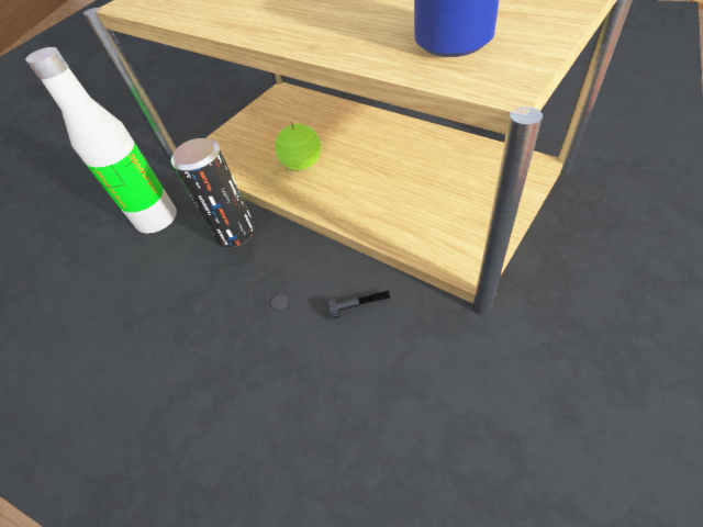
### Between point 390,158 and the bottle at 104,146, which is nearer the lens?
bottle at 104,146

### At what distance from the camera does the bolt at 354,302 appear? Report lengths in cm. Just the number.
44.8

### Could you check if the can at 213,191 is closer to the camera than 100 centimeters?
Yes

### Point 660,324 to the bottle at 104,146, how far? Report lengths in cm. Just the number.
61.1

